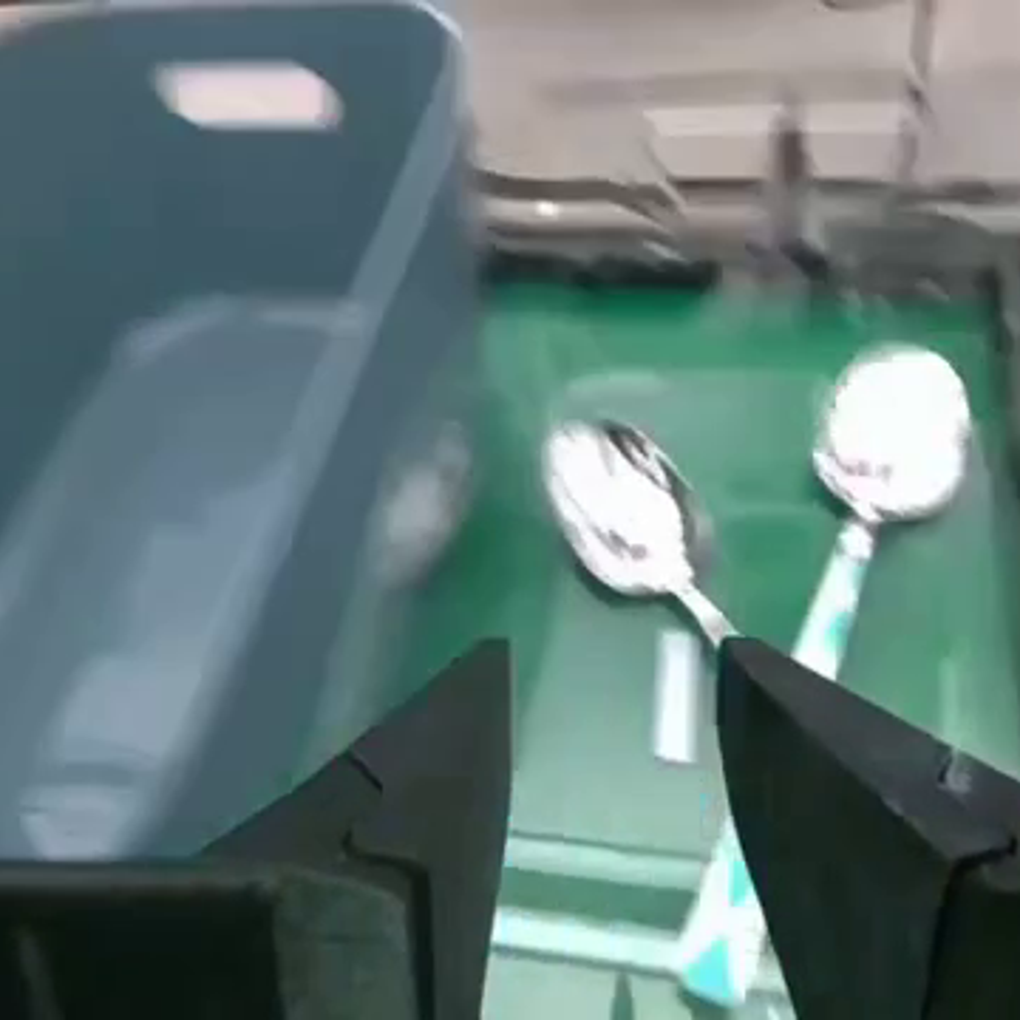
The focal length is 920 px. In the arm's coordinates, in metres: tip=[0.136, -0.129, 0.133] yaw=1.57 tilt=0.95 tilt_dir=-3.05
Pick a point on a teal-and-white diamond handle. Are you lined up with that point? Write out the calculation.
Teal-and-white diamond handle: at (723, 930)
Spot straight below the gripper: (643, 911)
Error right in the image ≈ 0.019 m
Error up in the image ≈ -0.006 m
Image right, in the arm's axes = (cos(yaw), sin(yaw)) = (cos(1.57), sin(1.57)) = (0.001, 1.000)
Image up, in the arm's axes = (-sin(yaw), cos(yaw)) = (-1.000, 0.001)
Move = error right * image right + error up * image up = 0.019 * (0.001, 1.000) + (-0.006) * (-1.000, 0.001) = (0.006, 0.019) m
Target = tip + move = (0.136, -0.129) + (0.006, 0.019) = (0.142, -0.110) m
Distance to move = sqrt(0.006^2 + 0.019^2) = 0.01992 m
Lined up (within 0.02 m)? 0.01992 < 0.02, so yes
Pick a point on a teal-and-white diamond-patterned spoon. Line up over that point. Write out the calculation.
Teal-and-white diamond-patterned spoon: at (893, 437)
Spot straight below the gripper: (643, 911)
Error right in the image ≈ 0.085 m
Error up in the image ≈ 0.132 m
Image right, in the arm's axes = (cos(yaw), sin(yaw)) = (cos(1.57), sin(1.57)) = (0.001, 1.000)
Image up, in the arm's axes = (-sin(yaw), cos(yaw)) = (-1.000, 0.001)
Move = error right * image right + error up * image up = 0.085 * (0.001, 1.000) + 0.132 * (-1.000, 0.001) = (-0.132, 0.085) m
Target = tip + move = (0.136, -0.129) + (-0.132, 0.085) = (0.004, -0.044) m
Distance to move = sqrt((-0.132)^2 + 0.085^2) = 0.157 m
Lined up already (within 0.02 m)? 0.157 >= 0.02, so no
